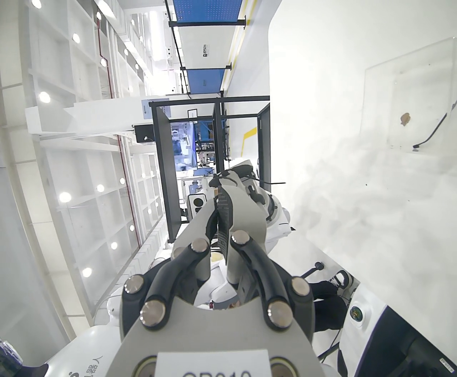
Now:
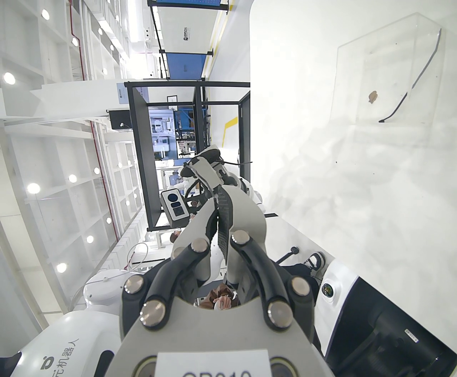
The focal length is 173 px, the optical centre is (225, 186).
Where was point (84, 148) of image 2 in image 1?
[111, 160]
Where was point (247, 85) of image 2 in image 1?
[267, 98]
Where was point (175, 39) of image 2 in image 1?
[195, 56]
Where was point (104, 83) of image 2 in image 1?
[130, 100]
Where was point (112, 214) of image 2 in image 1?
[135, 222]
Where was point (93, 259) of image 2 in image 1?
[116, 264]
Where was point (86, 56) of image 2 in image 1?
[114, 75]
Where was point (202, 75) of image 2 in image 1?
[221, 89]
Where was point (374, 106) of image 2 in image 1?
[407, 129]
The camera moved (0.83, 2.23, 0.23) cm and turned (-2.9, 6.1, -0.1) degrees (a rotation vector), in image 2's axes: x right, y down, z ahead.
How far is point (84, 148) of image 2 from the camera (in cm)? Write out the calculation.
Match in image 1: (111, 160)
Lens distortion: too large to triangulate
Estimated depth ≈ 385.2 cm
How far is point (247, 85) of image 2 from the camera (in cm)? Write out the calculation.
Match in image 1: (267, 98)
Lens distortion: too large to triangulate
Estimated depth ≈ 93.3 cm
